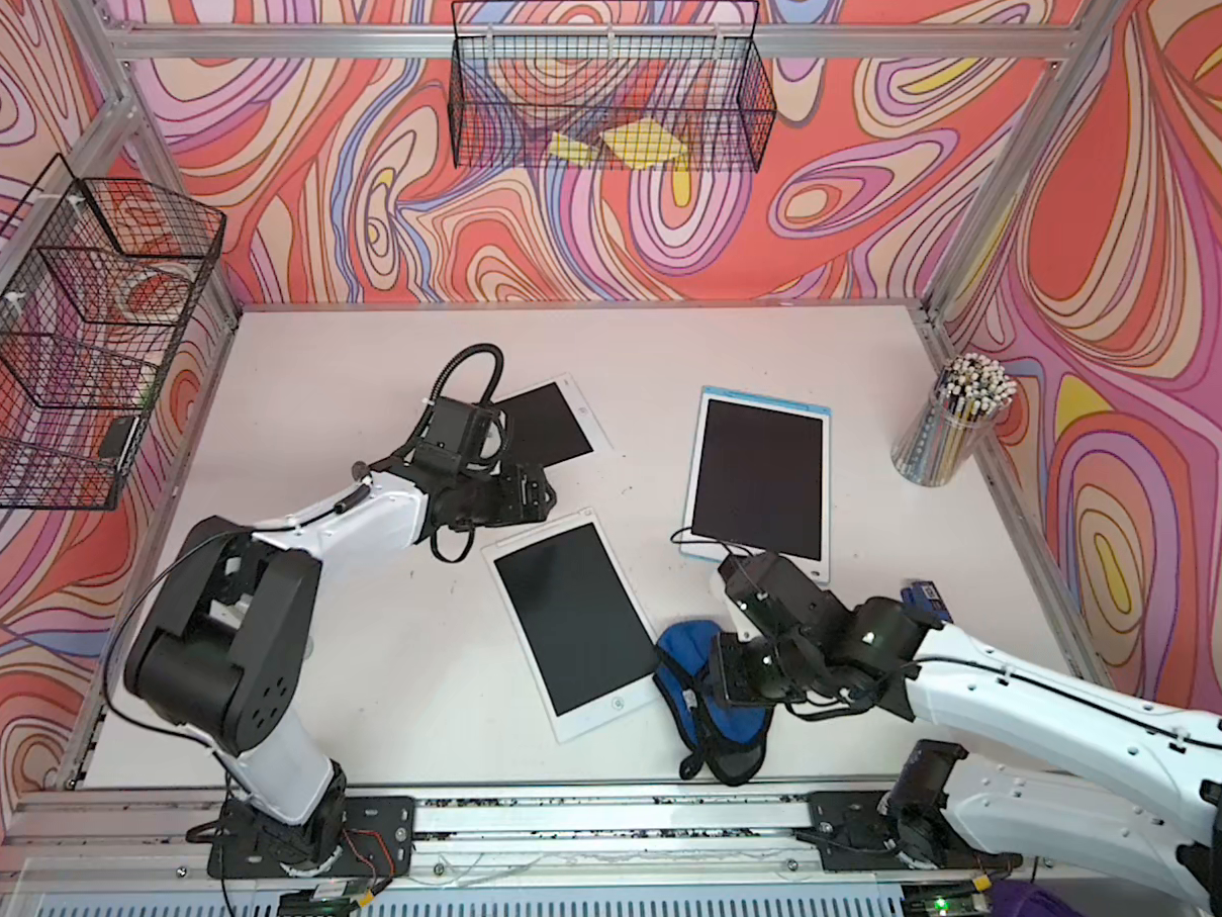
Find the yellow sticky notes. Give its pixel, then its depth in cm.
(638, 142), 92.7 cm
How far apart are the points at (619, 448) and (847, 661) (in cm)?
50.5
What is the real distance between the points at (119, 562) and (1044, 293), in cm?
128.8
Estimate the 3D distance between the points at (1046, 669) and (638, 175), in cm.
79.4
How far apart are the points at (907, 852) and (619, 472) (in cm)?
51.6
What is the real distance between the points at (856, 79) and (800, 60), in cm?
8.5
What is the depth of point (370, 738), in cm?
85.3
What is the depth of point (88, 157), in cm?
86.6
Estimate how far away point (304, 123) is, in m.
1.02
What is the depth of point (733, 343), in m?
1.19
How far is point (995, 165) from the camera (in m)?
1.07
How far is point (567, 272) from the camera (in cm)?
122.7
